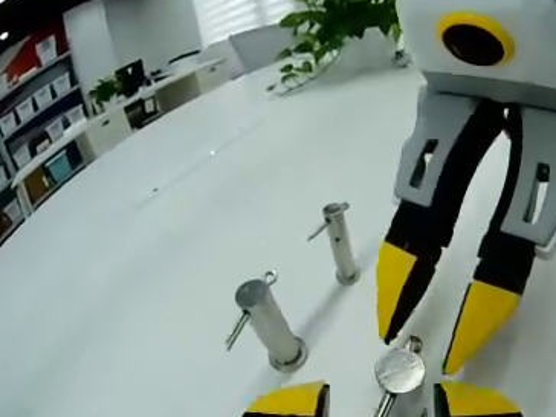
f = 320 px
[request] How far is the point at x=133, y=52 from where the picture was taken?
Options: 674 cm | 457 cm
[reply] 457 cm
[request] How far is the point at x=439, y=78 from where the picture was taken?
Options: 3 cm | 2 cm | 6 cm | 13 cm
[reply] 13 cm
[request] How far is the point at x=297, y=173 from where the picture was taken?
Options: 20 cm | 40 cm
[reply] 40 cm
[request] How far is the point at x=503, y=16 from where the picture was taken?
Options: 4 cm | 7 cm | 13 cm
[reply] 7 cm
[request] How far is the point at x=440, y=362 from where the picture was taken?
Options: 144 cm | 69 cm | 16 cm | 33 cm
[reply] 16 cm
